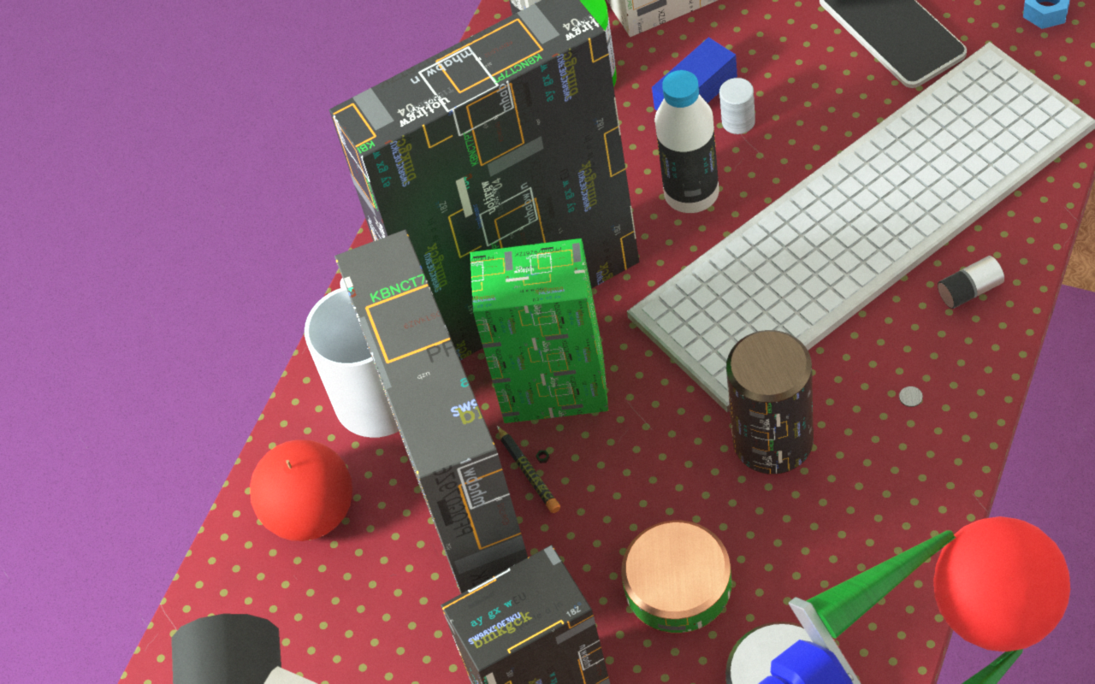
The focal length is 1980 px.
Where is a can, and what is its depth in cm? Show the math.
Location: (771, 401)
Edges: (728, 404), (812, 400)
Size in pixels = sqrt((812 - 728)^2 + (404 - 400)^2) = 84 px
Real size: about 6.5 cm
Distance from the camera = focal length * real size / size in pixels = 1980 * 6.5 / 84 = 153.2 cm
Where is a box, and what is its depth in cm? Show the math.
Location: (434, 409)
Edges: (372, 242), (498, 573)
Size in pixels = sqrt((498 - 372)^2 + (573 - 242)^2) = 354 px
Real size: about 25.8 cm
Distance from the camera = focal length * real size / size in pixels = 1980 * 25.8 / 354 = 144.3 cm
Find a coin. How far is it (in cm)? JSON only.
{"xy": [910, 397], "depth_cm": 163.2}
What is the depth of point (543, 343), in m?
1.569
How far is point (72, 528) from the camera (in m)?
2.707
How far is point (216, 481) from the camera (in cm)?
271.9
